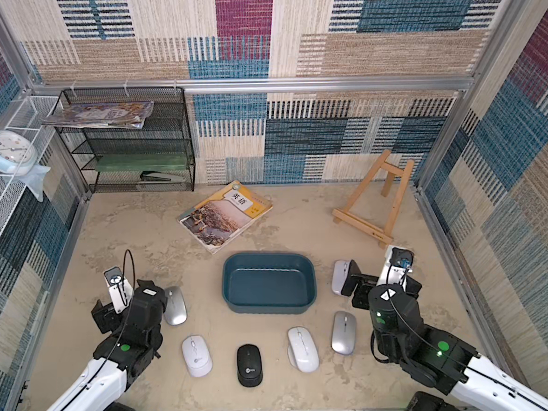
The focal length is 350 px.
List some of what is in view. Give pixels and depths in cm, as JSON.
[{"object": "black Lecoo mouse", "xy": [249, 370], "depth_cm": 81.7}, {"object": "white ribbed mouse", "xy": [194, 348], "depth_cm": 85.7}, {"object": "magazine on shelf top", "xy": [127, 114], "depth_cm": 89.2}, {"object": "white round clock", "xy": [13, 153], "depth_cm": 76.6}, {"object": "black stapler on shelf", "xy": [146, 175], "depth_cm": 111.5}, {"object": "black wire mesh shelf", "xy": [157, 156], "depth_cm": 113.8}]
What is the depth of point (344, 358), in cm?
86.4
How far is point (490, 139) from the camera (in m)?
0.923
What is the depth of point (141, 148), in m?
1.127
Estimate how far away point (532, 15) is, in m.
0.786
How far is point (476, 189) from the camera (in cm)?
98.4
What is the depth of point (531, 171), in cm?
80.0
